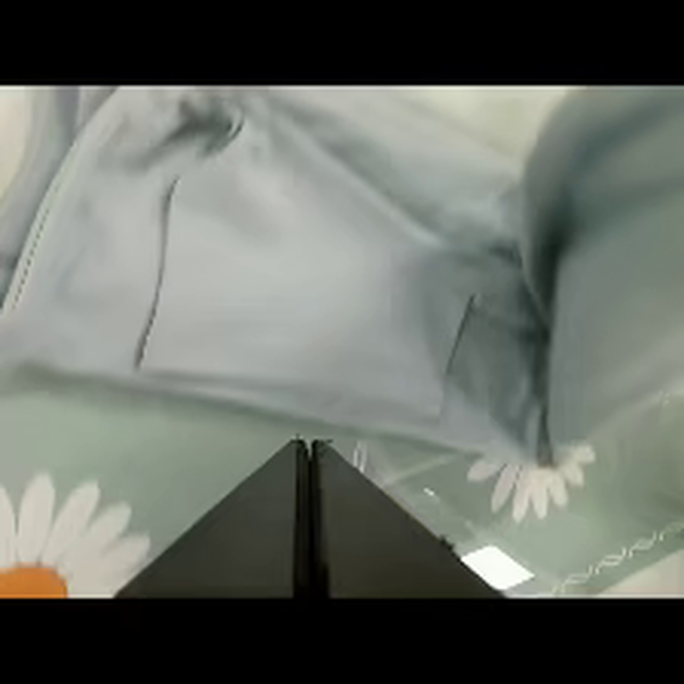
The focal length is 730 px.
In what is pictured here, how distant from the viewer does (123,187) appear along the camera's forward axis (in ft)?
1.122

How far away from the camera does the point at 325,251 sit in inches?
15.56

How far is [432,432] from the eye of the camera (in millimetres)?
433

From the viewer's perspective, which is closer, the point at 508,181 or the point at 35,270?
the point at 35,270

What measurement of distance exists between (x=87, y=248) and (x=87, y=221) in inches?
0.49

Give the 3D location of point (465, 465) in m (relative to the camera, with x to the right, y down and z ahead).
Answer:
(0.089, 0.068, 0.446)

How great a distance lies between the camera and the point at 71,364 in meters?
0.331

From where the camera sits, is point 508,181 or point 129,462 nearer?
point 129,462

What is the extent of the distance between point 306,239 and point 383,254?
0.049 metres

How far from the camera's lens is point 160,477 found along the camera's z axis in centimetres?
35.1

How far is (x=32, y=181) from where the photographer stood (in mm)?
322

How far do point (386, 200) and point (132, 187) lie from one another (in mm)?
143

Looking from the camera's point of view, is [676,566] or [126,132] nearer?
[126,132]

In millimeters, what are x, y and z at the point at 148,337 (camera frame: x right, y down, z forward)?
(-81, -8, 348)

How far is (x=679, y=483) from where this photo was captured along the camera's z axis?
552 millimetres

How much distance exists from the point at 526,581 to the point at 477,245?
0.218 m

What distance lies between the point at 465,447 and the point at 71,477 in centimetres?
23.1

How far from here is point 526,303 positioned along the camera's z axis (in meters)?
0.469

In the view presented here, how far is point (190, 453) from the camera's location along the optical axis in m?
0.359

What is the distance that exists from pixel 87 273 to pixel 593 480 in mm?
363

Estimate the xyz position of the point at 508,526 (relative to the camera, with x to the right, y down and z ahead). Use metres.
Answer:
(0.120, 0.110, 0.464)
